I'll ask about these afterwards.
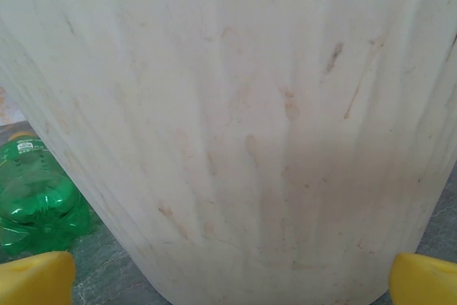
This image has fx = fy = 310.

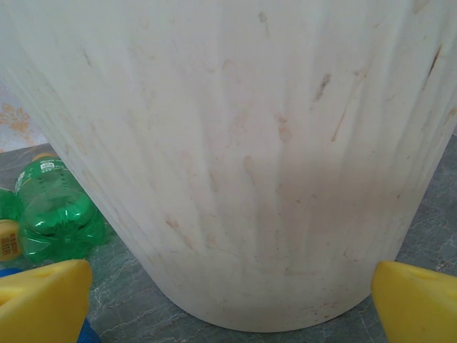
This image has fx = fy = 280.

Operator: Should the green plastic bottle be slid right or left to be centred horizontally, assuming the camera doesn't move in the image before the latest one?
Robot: right
